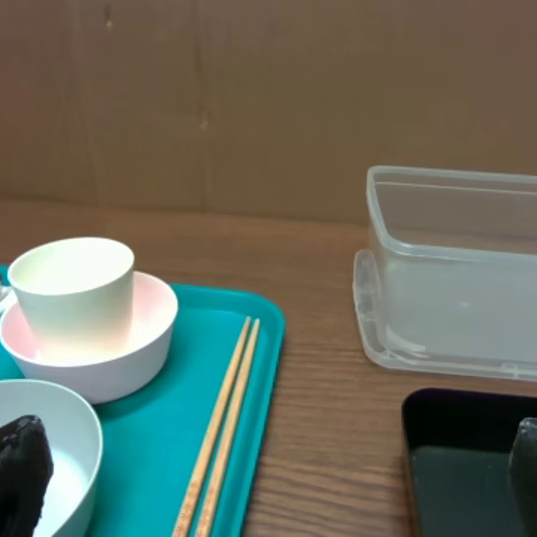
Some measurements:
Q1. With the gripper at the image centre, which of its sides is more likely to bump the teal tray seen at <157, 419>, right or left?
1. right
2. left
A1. 2

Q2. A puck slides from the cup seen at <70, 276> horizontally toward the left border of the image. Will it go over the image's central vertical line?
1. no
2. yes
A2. 1

